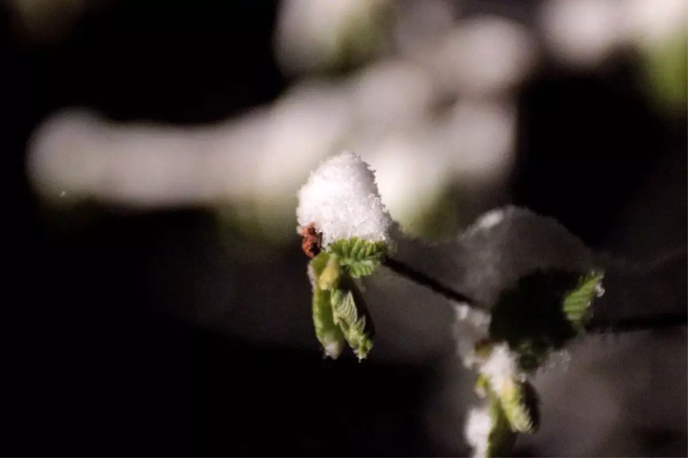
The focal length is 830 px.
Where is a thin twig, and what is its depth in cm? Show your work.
Position in the image: (427, 282)
Endpoints: (384, 260), (480, 307)
Span in pixels = √((480 - 384)² + (307 - 260)²) = 107 px
Real span ≈ 1.5 cm
Distance from the camera = focal length × real span / span in pixels = 830 × 1.5 / 107 = 11.6 cm
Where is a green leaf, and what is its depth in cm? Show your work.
Position in the image: (542, 313)
Endpoints: (494, 340), (598, 271)
Span in pixels = √((598 - 494)² + (340 - 271)²) = 125 px
Real span ≈ 1.8 cm
Distance from the camera = focal length × real span / span in pixels = 830 × 1.8 / 125 = 12.0 cm
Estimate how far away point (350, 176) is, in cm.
11.8
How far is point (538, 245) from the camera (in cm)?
14.0
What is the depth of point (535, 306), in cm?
12.0
